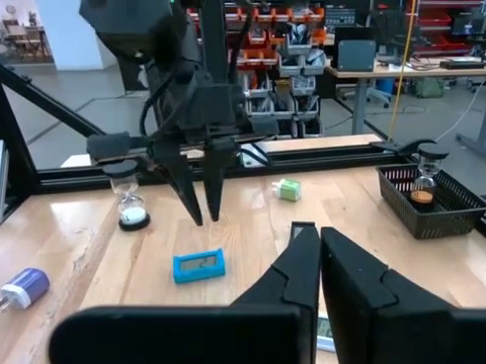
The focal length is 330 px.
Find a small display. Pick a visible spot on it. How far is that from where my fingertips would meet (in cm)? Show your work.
Where the fingertips would meet: at (317, 239), depth ~ 10.9 cm
Small display: at (198, 265), depth ~ 41.3 cm
Forward = object depth - fingertip depth = 41.3 - 10.9 = 30.4 cm
Right of the fingertips ~ -12.0 cm
Down from the fingertips ~ 8.5 cm
Straight-line distance = sqrt(forward**2 + right**2 + down**2) = sqrt(30.4**2 + (-12.0)**2 + 8.5**2) = 33.8 cm
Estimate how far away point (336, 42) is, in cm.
207.4
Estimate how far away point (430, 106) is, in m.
3.949
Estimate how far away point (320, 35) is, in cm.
214.2
